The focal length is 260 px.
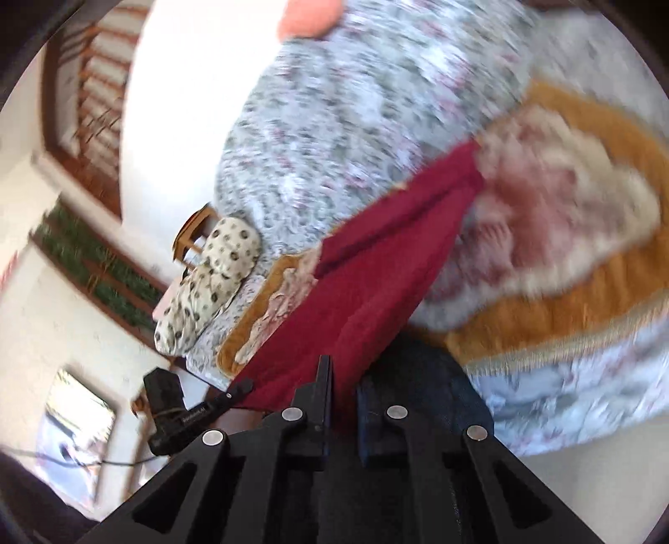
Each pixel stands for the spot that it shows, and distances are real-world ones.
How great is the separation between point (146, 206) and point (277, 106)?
5.311 ft

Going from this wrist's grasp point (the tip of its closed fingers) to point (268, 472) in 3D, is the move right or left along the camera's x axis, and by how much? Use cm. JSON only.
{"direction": "left", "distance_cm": 1.9}

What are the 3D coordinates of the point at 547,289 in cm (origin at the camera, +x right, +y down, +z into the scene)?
(16.3, -0.5, 15.1)

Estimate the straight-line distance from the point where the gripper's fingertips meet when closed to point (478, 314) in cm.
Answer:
14.5

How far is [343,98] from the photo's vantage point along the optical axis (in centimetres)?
52.3

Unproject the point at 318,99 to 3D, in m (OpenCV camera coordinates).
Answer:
(-0.048, -0.532, 0.550)

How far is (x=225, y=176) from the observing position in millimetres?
888

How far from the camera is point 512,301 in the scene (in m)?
0.18

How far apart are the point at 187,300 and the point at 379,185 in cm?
70.5

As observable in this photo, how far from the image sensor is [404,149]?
1.703 ft

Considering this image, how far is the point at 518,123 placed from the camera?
0.27 m

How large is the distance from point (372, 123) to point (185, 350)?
3.068ft

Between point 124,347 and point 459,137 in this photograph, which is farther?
point 124,347

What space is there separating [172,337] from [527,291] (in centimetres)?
93.5

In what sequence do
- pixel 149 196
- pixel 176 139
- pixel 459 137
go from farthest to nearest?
1. pixel 149 196
2. pixel 176 139
3. pixel 459 137

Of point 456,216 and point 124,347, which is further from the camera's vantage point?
point 124,347

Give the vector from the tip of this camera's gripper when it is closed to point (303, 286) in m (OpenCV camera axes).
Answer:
(-0.083, -0.062, 0.505)

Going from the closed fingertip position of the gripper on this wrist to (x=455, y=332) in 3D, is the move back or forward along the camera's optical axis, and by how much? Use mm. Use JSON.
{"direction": "forward", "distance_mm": 88}

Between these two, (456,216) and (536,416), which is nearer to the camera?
(536,416)

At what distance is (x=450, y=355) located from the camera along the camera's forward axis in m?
0.22

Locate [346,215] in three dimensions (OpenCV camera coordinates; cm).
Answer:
(3.0, -23.3, 72.1)

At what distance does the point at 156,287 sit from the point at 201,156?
132.9cm

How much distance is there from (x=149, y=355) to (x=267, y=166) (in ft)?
5.86

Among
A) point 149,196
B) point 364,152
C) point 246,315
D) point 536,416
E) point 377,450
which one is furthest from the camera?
point 149,196

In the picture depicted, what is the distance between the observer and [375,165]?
580mm

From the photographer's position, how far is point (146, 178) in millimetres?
1301

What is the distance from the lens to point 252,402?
0.30 m
